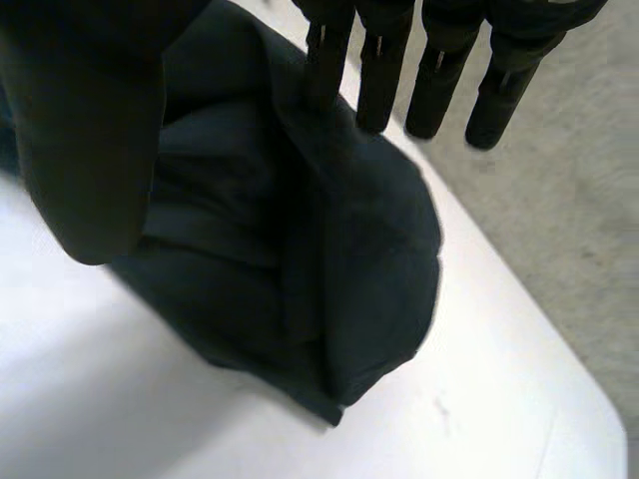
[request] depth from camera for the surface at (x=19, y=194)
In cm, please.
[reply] 22.6 centimetres
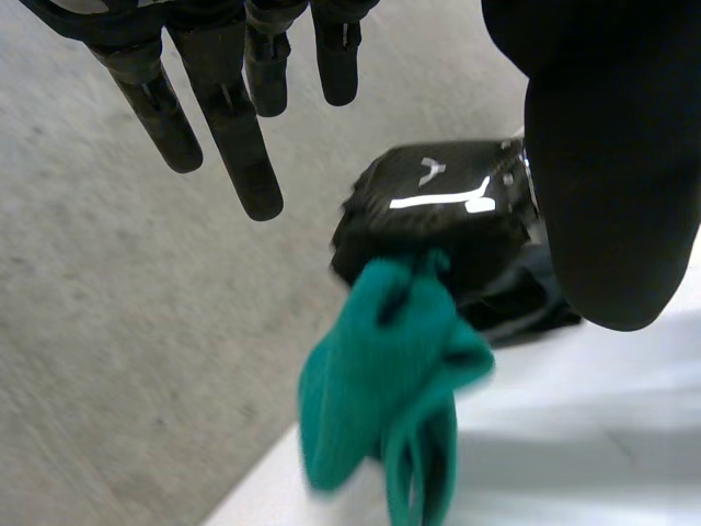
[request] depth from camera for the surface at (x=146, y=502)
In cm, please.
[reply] 55.6 centimetres
